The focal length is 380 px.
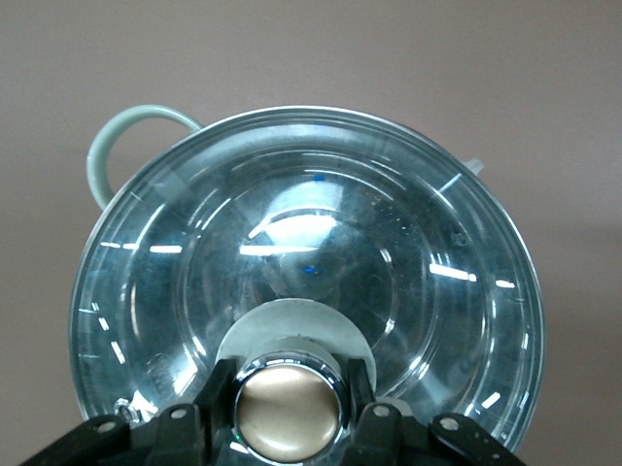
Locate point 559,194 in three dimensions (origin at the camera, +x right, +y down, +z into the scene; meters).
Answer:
(0.211, -0.037, 0.321)

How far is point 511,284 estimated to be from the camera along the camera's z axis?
19.8cm

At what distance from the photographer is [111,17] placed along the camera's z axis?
1.010 feet

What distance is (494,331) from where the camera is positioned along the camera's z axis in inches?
8.03

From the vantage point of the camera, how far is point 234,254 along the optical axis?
235 mm

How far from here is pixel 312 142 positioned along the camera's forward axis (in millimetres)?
189

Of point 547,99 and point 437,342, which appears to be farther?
point 547,99

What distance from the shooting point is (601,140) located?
1.038 feet

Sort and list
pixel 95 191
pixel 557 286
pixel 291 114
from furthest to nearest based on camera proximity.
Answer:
1. pixel 557 286
2. pixel 95 191
3. pixel 291 114

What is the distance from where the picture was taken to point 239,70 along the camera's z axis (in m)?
0.312

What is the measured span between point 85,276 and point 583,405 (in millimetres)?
417

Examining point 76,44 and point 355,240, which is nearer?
point 355,240

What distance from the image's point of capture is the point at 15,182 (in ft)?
1.061

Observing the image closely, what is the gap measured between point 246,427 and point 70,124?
0.306 m

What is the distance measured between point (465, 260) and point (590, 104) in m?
0.224

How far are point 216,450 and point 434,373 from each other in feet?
0.446

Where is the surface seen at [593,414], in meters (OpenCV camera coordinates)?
(0.256, 0.162, 0.343)

